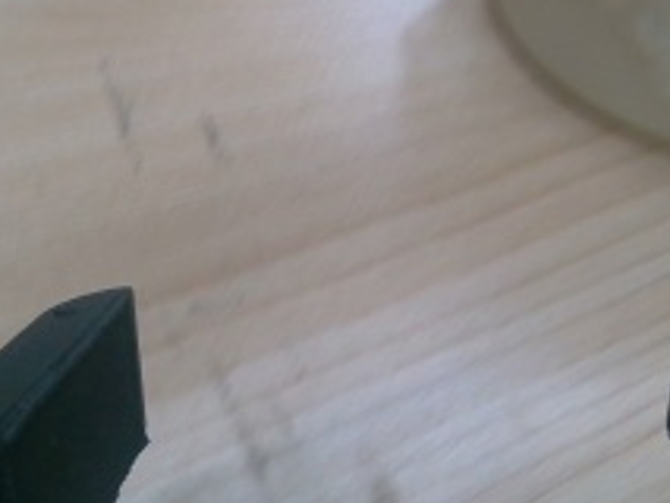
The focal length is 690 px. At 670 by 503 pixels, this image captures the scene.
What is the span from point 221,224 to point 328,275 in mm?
29

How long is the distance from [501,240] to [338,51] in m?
0.08

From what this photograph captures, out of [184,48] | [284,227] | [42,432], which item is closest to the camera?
[42,432]

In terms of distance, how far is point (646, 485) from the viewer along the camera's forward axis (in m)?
0.14

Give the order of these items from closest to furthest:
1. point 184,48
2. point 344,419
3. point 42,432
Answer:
point 42,432, point 344,419, point 184,48

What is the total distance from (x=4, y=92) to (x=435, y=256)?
0.12 m

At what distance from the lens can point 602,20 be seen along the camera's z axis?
0.18 m

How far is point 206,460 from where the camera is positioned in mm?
132

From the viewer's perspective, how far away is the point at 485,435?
0.14 metres

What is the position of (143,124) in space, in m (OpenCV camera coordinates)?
(-0.051, -0.034, 0.183)

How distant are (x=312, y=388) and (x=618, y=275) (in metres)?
0.08

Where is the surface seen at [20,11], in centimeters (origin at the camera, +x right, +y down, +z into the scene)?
(-9.3, -7.1, 20.5)

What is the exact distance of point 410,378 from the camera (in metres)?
0.15

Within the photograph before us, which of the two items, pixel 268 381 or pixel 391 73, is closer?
pixel 268 381

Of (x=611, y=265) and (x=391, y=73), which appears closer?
(x=611, y=265)

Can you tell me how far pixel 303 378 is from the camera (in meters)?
0.14

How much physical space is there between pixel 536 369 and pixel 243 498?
0.227ft

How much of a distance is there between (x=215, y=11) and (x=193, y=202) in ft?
0.24

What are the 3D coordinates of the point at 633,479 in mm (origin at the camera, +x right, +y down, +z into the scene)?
(62, 47, 138)

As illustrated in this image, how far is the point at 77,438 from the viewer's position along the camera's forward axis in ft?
0.25

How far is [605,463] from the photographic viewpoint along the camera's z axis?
139mm

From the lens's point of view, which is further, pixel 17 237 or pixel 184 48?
pixel 184 48

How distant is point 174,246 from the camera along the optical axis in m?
0.16
